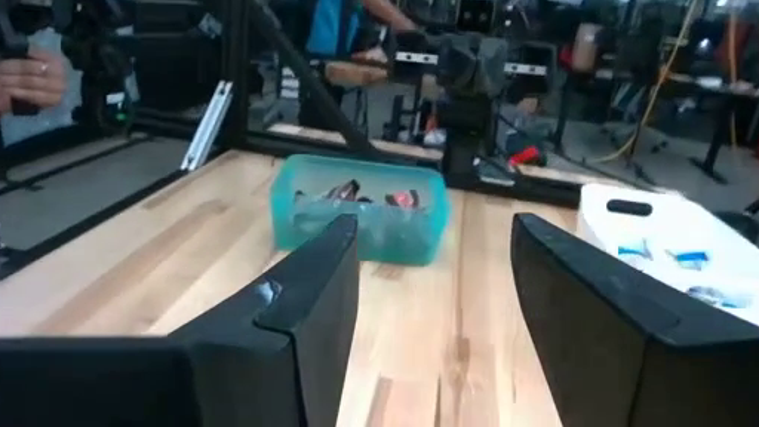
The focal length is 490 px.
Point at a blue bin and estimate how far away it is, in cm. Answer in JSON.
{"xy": [399, 232], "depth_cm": 48.1}
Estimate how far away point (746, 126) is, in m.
4.17
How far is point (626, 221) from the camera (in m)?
0.58
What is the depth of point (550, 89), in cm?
55.7
